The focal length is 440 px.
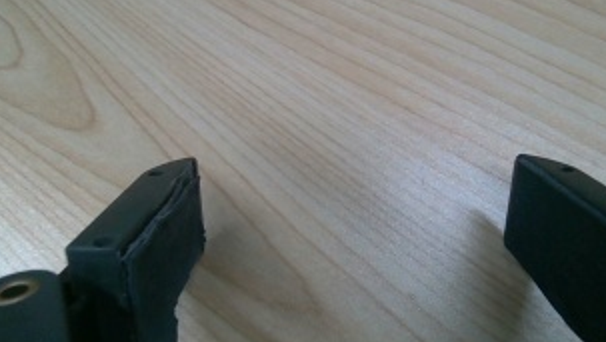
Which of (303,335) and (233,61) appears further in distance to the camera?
(233,61)

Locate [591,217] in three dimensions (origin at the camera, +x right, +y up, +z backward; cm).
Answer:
(4.5, -0.7, -6.7)

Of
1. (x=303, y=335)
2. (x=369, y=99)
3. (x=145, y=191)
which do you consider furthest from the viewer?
(x=369, y=99)

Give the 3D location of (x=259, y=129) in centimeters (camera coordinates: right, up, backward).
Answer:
(-1.2, 1.2, -12.3)

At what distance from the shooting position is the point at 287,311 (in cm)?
10.1

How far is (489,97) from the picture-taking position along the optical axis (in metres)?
0.126

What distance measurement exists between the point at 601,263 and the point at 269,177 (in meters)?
0.076

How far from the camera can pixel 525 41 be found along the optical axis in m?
0.136

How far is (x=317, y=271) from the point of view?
104 mm

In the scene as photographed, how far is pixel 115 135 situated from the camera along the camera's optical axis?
12.3cm

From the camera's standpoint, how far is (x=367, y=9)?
0.470 ft

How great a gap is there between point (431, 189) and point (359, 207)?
2.0cm

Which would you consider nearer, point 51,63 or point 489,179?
point 489,179

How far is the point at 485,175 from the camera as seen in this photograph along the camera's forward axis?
115 millimetres

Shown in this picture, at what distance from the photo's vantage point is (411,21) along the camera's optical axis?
0.461ft

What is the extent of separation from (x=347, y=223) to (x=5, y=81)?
111mm

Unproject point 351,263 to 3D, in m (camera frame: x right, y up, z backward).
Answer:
(0.012, -0.022, -0.105)

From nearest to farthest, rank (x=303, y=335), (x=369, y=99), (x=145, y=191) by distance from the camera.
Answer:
(x=145, y=191) → (x=303, y=335) → (x=369, y=99)

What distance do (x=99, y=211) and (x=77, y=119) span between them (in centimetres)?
3.1

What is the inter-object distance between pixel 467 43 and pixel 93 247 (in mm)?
122

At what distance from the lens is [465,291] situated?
10.2 centimetres
